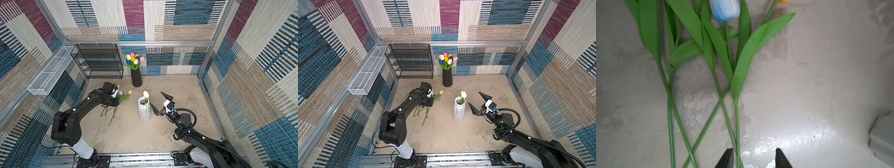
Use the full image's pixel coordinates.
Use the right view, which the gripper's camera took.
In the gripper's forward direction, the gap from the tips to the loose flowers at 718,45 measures 8.9 cm.
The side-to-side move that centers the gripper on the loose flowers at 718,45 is 4.2 cm left.
